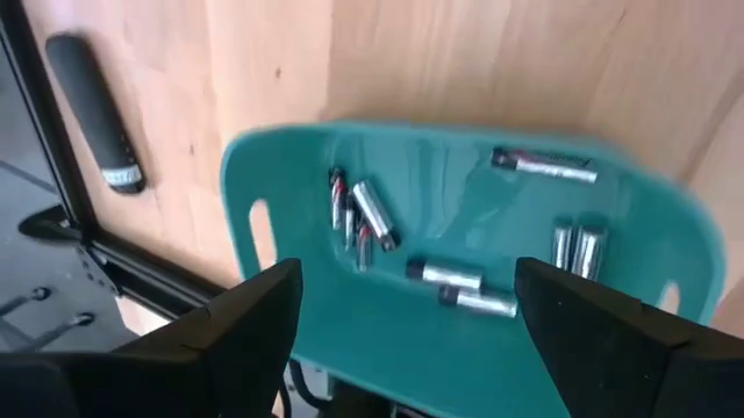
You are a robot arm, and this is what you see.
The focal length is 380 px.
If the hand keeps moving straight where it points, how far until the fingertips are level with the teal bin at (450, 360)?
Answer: Estimated 3.6 inches.
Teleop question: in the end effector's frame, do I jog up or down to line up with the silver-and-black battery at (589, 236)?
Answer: It's down.
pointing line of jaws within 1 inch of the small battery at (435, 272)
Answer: nope
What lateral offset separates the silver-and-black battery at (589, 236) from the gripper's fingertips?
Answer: Around 4.0 inches to the right.
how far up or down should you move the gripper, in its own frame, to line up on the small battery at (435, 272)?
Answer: The gripper should go 2.6 inches down.
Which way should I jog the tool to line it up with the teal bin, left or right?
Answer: Right, that's it.
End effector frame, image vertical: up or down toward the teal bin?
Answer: Down, in the image.
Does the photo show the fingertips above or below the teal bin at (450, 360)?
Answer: The fingertips appear above the teal bin at (450, 360) in the photo.
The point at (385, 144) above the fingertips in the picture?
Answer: Yep.
